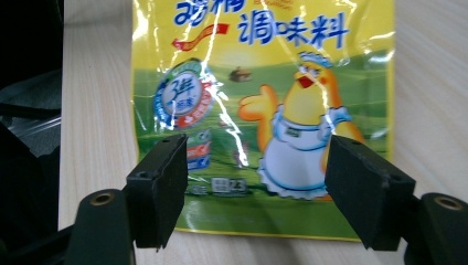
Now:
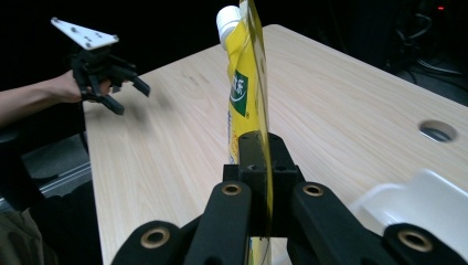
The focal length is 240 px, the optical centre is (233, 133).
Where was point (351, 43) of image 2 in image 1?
out of view
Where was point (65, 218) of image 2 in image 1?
[32, 202]
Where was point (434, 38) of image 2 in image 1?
out of view
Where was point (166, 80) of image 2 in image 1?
out of view
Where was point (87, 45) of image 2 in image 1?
out of view
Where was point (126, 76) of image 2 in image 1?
out of view
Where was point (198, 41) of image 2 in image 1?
out of view
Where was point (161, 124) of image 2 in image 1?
hidden
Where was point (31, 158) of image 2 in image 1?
[39, 84]
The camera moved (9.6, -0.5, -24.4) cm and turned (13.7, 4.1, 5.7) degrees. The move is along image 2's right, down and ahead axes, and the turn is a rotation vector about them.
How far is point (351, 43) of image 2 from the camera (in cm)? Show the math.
Same point in image 1: out of view, so can't triangulate
Depth by eye ≈ 143.5 cm
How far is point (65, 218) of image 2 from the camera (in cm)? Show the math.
Same point in image 1: (32, 202)
Lens distortion: small
With the camera's turn undone = (32, 202) rotated by (-13.7, -4.1, -5.7) degrees = (-15, 304)
Parallax in y = 304 - 218 = 86 px
Pixels from centre = 304 - 133 = 171 px
Depth = (focal length · move down - pixels from centre · move ahead) / parallax = (240 · (-0.5) - 171 · (-24.4)) / 86 = (-120 - (-4172.4)) / 86 = 4052.4 / 86 = 47.1 cm
